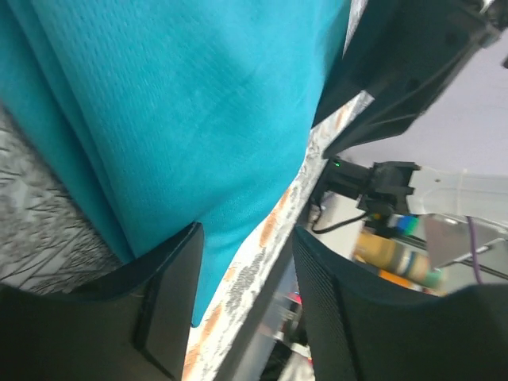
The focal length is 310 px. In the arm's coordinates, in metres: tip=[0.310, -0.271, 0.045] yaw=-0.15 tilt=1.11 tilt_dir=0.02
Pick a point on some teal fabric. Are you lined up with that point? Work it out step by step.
Teal fabric: pixel (168, 110)
Spot straight below the gripper: (222, 222)
Offset right in the image ≈ -0.027 m
Offset up in the image ≈ 0.073 m
Image right, in the arm's axes = (cos(yaw), sin(yaw)) = (cos(-0.15), sin(-0.15)) = (0.989, -0.149)
Image up, in the arm's axes = (-sin(yaw), cos(yaw)) = (0.149, 0.989)
Move = offset right * image right + offset up * image up = -0.027 * (0.989, -0.149) + 0.073 * (0.149, 0.989) = (-0.016, 0.076) m
New position = tip + move = (0.310, -0.271) + (-0.016, 0.076) = (0.294, -0.195) m
Distance to move = sqrt((-0.016)^2 + 0.076^2) = 0.078 m
Lined up (within 0.02 m)? 0.078 >= 0.02, so no
